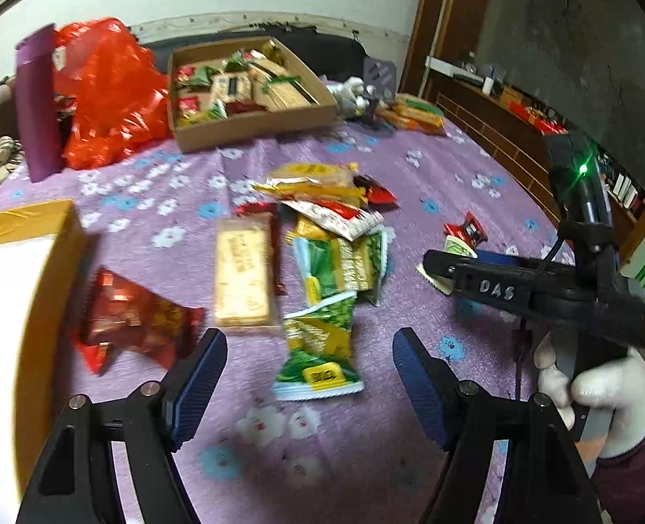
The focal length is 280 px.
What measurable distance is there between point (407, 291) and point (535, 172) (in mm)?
882

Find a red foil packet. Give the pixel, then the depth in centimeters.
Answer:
(133,319), 11.3 centimeters

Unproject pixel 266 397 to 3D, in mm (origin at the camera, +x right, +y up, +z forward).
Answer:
(-29, -73, 134)

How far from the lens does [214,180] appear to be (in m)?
0.246

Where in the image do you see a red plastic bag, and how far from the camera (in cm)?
[111, 93], 21.6 cm

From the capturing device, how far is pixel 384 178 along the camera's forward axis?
29.7cm

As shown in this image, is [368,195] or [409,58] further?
[409,58]

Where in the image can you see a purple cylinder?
[36,107]

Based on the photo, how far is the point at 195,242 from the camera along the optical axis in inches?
7.76

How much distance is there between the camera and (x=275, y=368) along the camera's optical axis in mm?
146

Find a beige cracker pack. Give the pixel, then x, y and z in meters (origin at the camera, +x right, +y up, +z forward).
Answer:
[244,271], at (-0.048, -0.006, 0.168)

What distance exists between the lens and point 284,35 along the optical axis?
1098 mm

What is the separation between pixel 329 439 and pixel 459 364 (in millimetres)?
98

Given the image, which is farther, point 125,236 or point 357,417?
point 125,236

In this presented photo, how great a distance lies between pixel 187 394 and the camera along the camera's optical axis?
0.071 meters

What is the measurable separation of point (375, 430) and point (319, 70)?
1541mm

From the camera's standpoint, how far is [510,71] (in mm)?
921

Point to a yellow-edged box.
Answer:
(30, 251)

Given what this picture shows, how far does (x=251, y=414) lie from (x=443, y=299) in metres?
0.155

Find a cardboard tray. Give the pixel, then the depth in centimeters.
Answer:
(255, 129), 28.6 centimeters

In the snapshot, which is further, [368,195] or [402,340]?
[368,195]

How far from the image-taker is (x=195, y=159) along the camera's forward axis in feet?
0.877

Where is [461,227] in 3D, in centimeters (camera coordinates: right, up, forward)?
(13.9, 3.4, 25.2)
